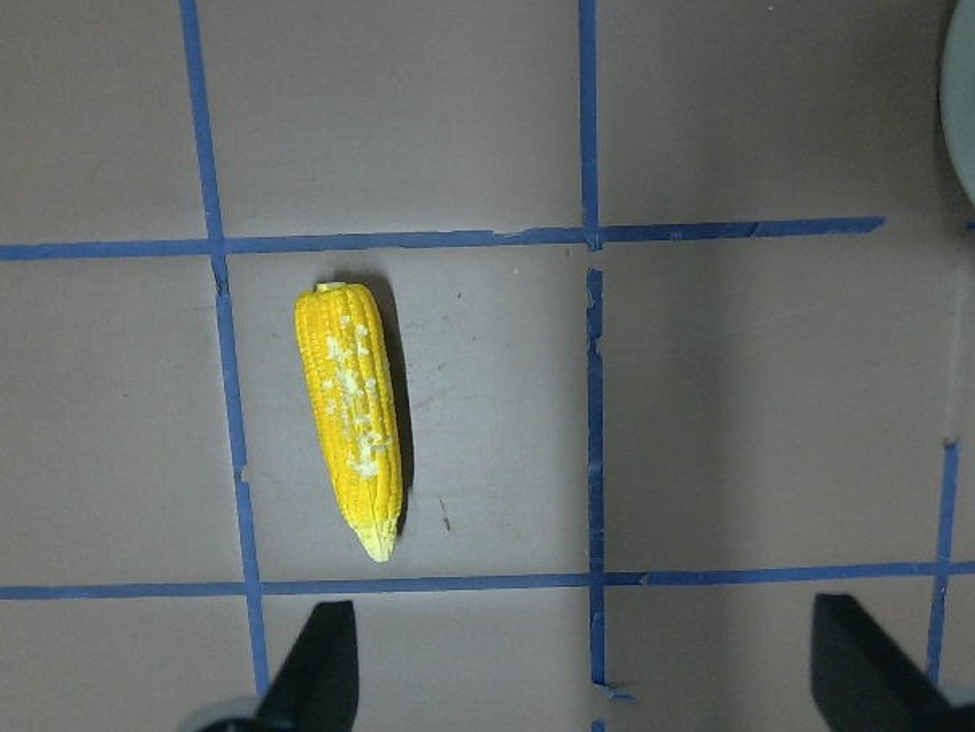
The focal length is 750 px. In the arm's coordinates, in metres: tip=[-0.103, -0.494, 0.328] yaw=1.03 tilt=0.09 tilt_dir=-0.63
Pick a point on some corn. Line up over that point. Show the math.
Corn: at (353, 416)
Going straight down, the gripper lands at: (543, 336)
Offset right in the image ≈ -0.118 m
Offset up in the image ≈ -0.042 m
Image right, in the arm's axes = (cos(yaw), sin(yaw)) = (cos(1.03), sin(1.03)) = (0.515, 0.857)
Image up, in the arm's axes = (-sin(yaw), cos(yaw)) = (-0.857, 0.515)
Move = offset right · image right + offset up · image up = -0.118 · (0.515, 0.857) + (-0.042) · (-0.857, 0.515) = (-0.025, -0.123) m
Goal = tip + move = (-0.103, -0.494) + (-0.025, -0.123) = (-0.128, -0.617) m
Distance to move = √((-0.025)² + (-0.123)²) = 0.126 m
Already lined up (within 0.02 m)? 0.126 ≥ 0.02, so no
